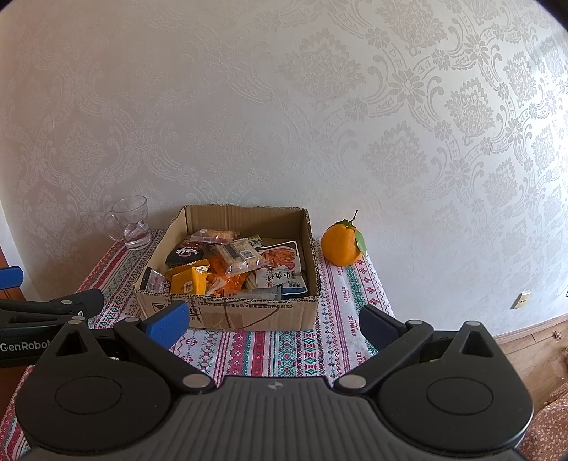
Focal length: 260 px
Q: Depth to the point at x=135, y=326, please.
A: approx. 8.5 cm
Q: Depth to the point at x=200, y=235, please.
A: approx. 45.3 cm
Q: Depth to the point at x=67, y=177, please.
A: approx. 48.1 cm
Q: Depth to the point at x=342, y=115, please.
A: approx. 43.8 cm
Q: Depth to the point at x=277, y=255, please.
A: approx. 44.5 cm
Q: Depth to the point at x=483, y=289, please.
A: approx. 68.0 cm
